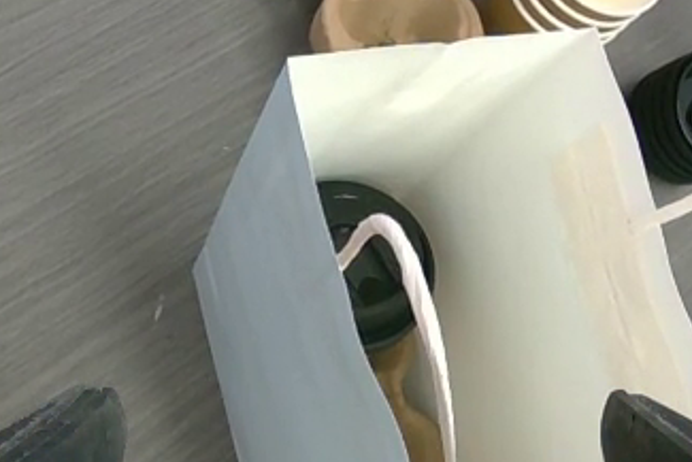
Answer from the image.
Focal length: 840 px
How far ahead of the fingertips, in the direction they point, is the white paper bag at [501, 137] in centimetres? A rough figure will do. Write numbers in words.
nineteen centimetres
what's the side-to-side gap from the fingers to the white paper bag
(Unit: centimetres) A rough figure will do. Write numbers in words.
right by six centimetres
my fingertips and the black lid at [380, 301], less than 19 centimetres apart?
no
